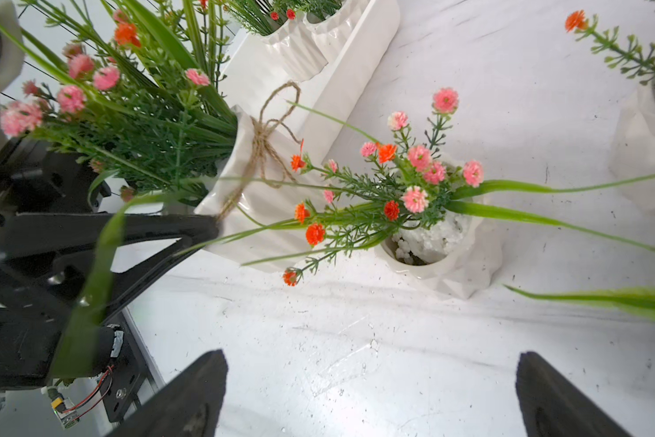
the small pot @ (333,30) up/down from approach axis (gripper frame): 10 cm up
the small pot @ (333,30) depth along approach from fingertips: 35 cm
